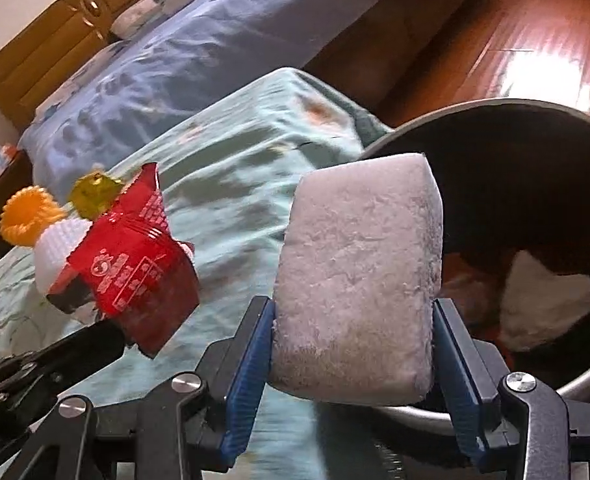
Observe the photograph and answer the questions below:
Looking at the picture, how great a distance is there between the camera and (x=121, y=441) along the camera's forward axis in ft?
0.230

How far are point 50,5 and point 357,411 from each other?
268.1cm

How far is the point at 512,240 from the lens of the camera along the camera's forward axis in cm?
25.7

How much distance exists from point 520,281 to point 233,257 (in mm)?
182

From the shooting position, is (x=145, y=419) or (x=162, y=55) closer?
(x=145, y=419)

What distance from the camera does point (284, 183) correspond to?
0.254 meters

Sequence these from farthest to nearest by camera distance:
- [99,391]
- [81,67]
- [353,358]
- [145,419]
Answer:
[81,67]
[99,391]
[353,358]
[145,419]

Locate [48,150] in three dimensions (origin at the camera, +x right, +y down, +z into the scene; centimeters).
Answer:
(-45.4, -14.7, 61.7)

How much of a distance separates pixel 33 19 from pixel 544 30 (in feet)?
8.796

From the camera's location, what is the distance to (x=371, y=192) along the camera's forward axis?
0.119 metres

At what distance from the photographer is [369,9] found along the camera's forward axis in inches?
33.81

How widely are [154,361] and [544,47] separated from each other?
1.200 m

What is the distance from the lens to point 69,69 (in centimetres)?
198.2

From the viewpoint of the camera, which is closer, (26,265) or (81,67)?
(26,265)

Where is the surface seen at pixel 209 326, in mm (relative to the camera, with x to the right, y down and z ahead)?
(-46, 46, 206)

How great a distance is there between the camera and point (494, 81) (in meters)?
0.904

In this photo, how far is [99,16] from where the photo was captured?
6.557 ft

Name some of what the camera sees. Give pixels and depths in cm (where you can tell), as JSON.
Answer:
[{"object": "wrapper", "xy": [133, 278]}, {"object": "white foam block", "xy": [360, 278], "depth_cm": 10.7}]
